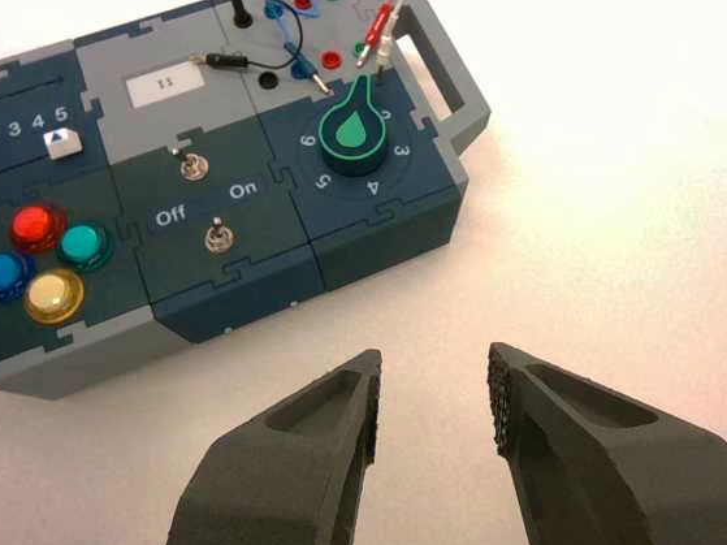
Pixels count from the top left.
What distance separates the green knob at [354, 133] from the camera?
~35.4 cm
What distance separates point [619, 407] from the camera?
~9.2 cm
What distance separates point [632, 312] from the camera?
~41.0 cm
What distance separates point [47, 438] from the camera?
~40.3 cm
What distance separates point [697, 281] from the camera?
~41.5 cm
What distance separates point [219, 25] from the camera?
~40.5 cm
